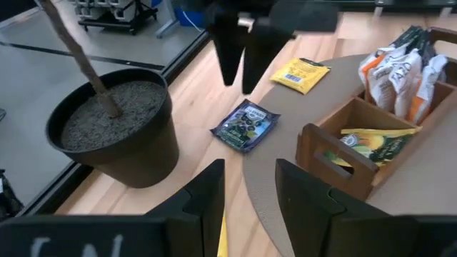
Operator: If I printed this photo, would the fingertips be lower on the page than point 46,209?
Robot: No.
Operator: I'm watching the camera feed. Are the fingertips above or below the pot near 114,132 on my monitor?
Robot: In the image, the fingertips are below the pot near 114,132.
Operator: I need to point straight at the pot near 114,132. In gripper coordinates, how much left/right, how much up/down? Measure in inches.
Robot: It's 4.8 inches to the left and 0.9 inches down.
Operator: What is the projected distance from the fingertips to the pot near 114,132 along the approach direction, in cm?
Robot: Approx. 11.0 centimeters.
